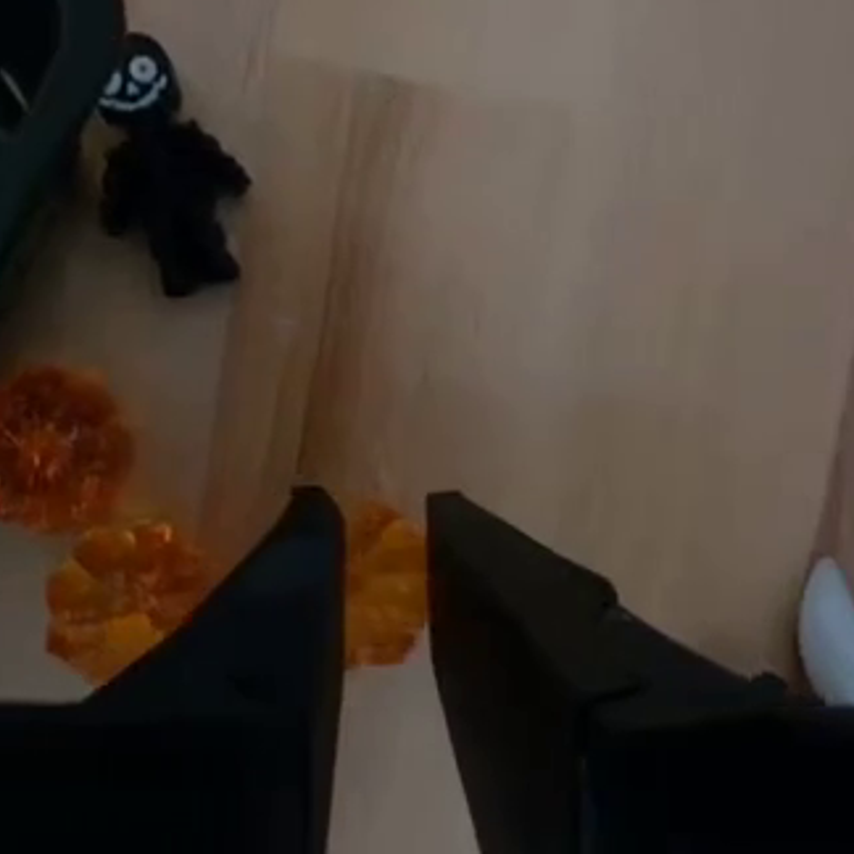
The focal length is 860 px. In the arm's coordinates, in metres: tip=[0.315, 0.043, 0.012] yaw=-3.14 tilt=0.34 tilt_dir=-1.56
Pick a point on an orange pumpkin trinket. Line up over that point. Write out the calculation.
Orange pumpkin trinket: at (383, 583)
Going straight down, the gripper lands at: (397, 521)
Gap right in the image: about -0.002 m
Gap up in the image: about -0.008 m
Image right, in the arm's axes = (cos(yaw), sin(yaw)) = (cos(-3.14), sin(-3.14)) = (-1.000, -0.002)
Image up, in the arm's axes = (-sin(yaw), cos(yaw)) = (0.002, -1.000)
Move = gap right * image right + gap up * image up = -0.002 * (-1.000, -0.002) + (-0.008) * (0.002, -1.000) = (0.002, 0.008) m
Target = tip + move = (0.315, 0.043) + (0.002, 0.008) = (0.317, 0.051) m
Length of the move = sqrt(0.002^2 + 0.008^2) = 0.008 m
Lined up to begin with (within 0.02 m)? 0.008 < 0.02, so yes
